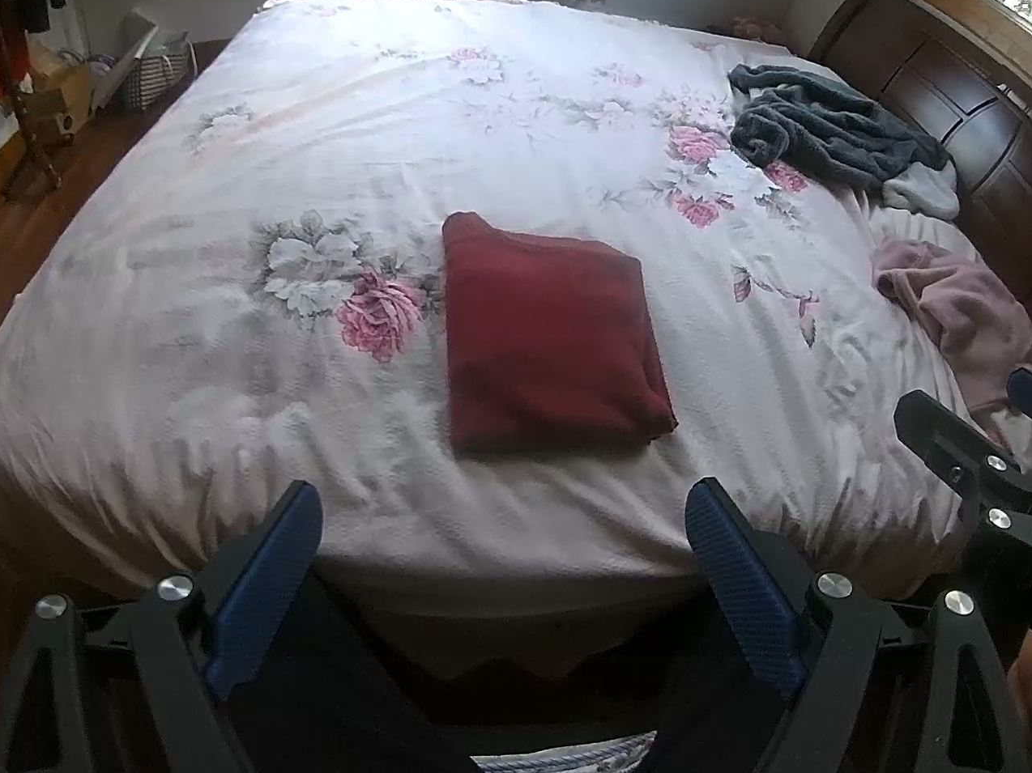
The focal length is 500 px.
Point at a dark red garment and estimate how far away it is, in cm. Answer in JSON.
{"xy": [548, 337], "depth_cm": 53.4}
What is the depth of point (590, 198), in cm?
77.5
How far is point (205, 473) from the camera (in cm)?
41.8
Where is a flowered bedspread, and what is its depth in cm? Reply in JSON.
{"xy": [340, 136], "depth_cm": 78.9}
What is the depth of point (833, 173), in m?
0.905
